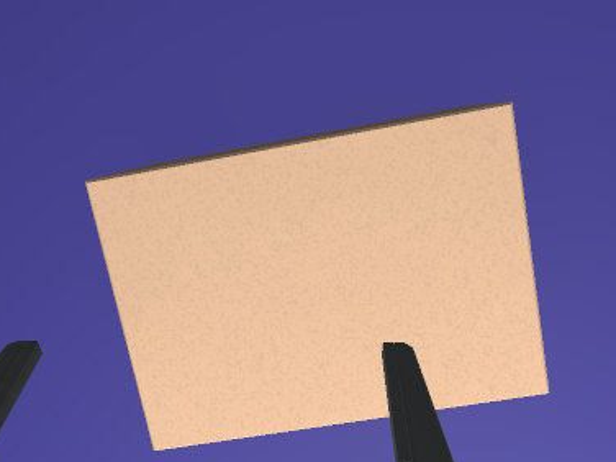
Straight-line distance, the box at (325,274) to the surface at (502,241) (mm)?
51 mm
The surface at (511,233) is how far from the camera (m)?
0.151 m
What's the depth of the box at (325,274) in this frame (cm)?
15.7 cm
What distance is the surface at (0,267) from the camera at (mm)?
223 mm
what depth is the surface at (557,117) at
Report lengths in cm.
19.5 cm
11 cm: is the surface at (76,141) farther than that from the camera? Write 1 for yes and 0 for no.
1
